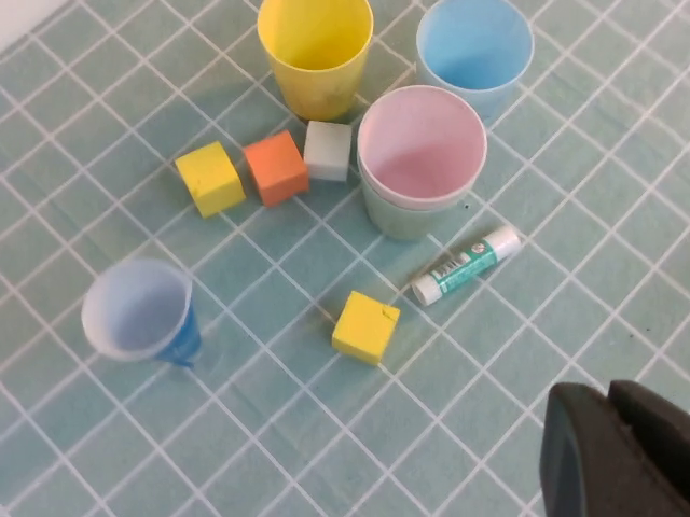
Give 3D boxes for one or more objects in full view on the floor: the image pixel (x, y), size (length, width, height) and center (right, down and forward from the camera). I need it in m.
blue cup: [137, 309], [0.055, 0.053, 0.126], [-0.108, 0.044, 0.396] m
yellow block: [208, 173], [0.038, 0.035, 0.036], [-0.096, -0.054, 0.478] m
orange block: [278, 169], [0.038, 0.037, 0.038], [-0.049, -0.061, 0.480] m

